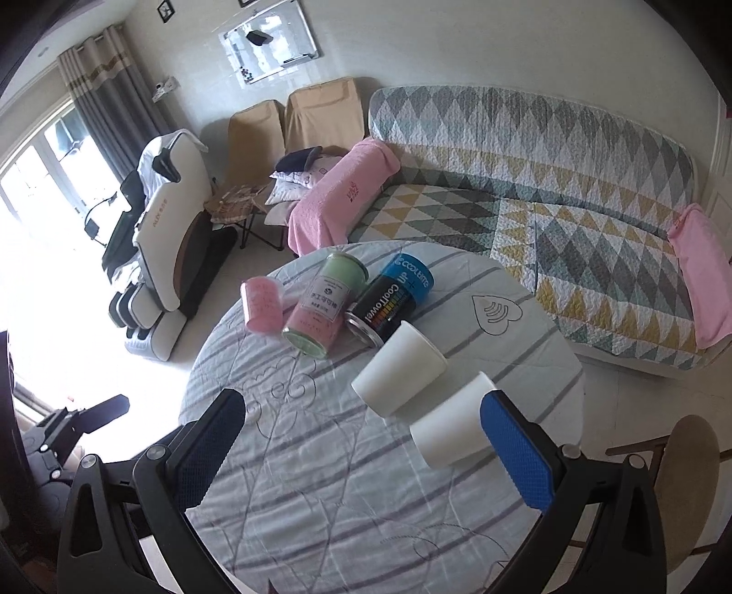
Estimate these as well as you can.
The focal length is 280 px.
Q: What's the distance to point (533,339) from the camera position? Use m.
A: 0.303 m
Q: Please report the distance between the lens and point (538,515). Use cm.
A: 18.9 cm
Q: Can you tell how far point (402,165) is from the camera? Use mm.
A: 1171 mm
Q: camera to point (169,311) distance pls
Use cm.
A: 143.6 cm
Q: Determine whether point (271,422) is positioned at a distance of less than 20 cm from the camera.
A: nope
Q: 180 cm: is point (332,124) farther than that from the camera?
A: nope
